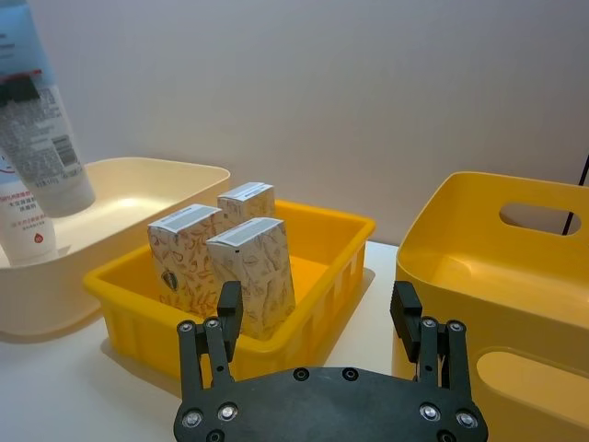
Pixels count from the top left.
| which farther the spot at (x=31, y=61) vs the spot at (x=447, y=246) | spot at (x=447, y=246) |
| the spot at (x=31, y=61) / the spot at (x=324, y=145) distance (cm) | 33.4 |
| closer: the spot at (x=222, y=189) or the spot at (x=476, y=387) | spot at (x=476, y=387) |
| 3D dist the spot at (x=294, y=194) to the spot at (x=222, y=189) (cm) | 11.0 |
